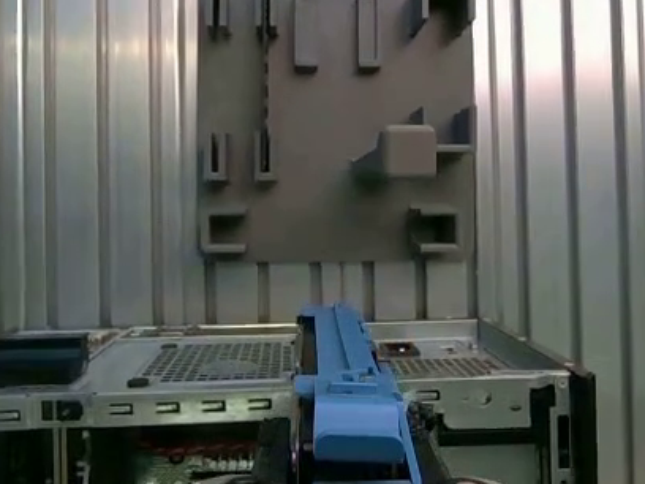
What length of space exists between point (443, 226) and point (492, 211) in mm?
58

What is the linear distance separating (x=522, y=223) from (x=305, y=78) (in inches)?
7.81

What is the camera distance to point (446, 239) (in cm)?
44.4

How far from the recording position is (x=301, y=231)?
18.35 inches

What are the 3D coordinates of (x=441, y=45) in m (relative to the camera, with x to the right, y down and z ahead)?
(0.090, -0.148, 0.465)

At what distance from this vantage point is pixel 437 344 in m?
0.457

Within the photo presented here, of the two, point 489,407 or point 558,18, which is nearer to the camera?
point 489,407

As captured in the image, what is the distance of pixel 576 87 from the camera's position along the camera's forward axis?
481 mm

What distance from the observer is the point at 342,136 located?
0.462 meters

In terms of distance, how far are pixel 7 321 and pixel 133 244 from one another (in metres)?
0.109

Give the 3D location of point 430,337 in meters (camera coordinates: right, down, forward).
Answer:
(0.080, 0.070, 0.470)

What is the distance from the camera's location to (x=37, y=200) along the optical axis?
45.9 cm

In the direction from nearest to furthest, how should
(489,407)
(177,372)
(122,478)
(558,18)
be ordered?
(489,407) → (177,372) → (122,478) → (558,18)

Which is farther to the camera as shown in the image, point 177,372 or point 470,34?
point 470,34

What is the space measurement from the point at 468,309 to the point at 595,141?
163 mm

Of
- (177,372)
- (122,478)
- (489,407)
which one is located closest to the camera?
(489,407)

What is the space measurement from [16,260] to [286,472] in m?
0.396

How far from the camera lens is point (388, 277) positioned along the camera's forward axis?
47.8cm

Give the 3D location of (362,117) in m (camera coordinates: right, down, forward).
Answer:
(0.030, -0.092, 0.462)

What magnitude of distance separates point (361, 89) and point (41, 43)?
0.795ft

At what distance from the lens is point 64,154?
45.8cm

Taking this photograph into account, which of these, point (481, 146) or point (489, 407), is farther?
point (481, 146)

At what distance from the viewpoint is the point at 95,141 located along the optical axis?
45.9 centimetres
